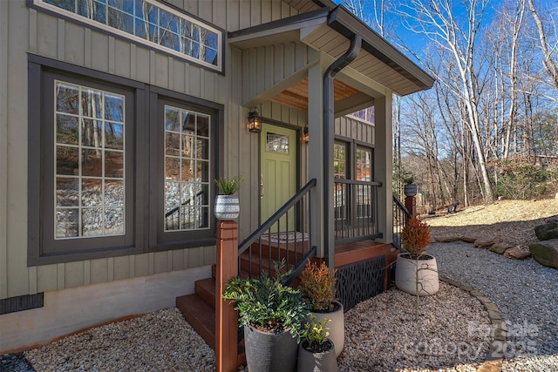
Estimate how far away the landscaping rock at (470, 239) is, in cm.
607.0
